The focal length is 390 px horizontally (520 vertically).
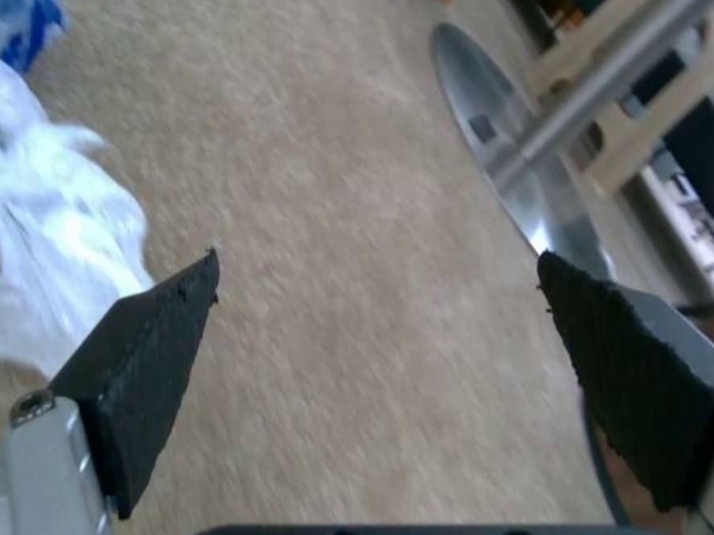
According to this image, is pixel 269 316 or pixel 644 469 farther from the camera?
pixel 269 316

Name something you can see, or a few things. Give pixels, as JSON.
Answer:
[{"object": "tissue", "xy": [48, 244]}]

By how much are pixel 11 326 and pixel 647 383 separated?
0.216 metres

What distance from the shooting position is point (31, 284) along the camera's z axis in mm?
159

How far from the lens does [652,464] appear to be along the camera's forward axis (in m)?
0.085

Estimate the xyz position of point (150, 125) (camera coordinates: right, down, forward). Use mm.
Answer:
(-131, -68, 244)

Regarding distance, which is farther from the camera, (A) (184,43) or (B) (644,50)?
(B) (644,50)

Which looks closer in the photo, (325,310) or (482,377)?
(325,310)

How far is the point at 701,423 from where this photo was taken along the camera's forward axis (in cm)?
7.4

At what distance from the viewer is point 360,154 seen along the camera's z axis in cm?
38.4

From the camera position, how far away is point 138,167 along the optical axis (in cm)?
22.6

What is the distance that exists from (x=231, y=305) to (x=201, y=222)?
0.146 ft

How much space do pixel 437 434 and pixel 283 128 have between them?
8.59 inches

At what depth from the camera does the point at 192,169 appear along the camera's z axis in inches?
9.83

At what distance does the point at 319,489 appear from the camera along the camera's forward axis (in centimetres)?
21.1

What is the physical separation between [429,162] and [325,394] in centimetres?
29.7

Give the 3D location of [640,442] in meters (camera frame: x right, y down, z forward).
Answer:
(0.063, 0.029, 0.088)

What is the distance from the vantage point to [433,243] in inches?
15.69
